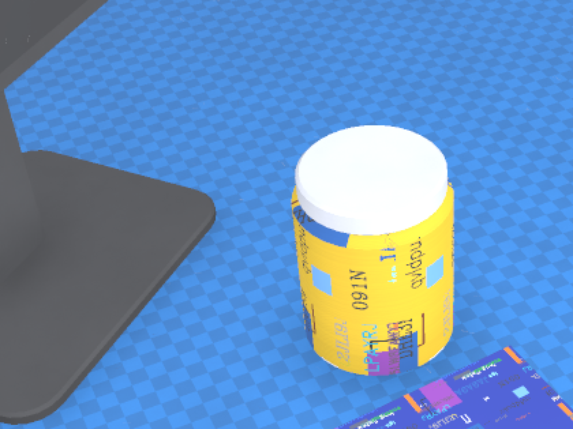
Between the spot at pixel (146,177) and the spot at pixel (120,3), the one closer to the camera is the spot at pixel (146,177).
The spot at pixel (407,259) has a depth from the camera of 65.5 cm.
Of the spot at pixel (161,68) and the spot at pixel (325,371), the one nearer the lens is the spot at pixel (325,371).
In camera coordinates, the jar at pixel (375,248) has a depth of 64.7 cm.
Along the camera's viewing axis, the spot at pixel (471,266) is 78.1 cm out.
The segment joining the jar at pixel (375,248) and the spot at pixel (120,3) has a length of 50.8 cm.
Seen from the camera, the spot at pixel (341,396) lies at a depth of 70.6 cm.
